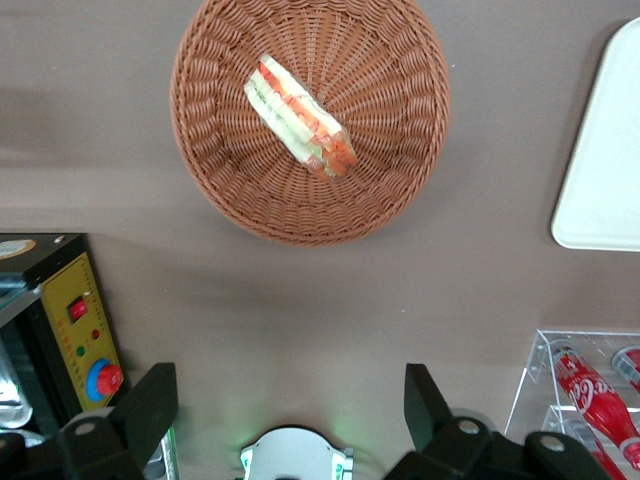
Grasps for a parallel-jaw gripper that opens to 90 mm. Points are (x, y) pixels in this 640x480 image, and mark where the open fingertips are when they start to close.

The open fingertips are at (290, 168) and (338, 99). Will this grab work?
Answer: Yes

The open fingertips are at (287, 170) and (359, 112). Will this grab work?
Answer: Yes

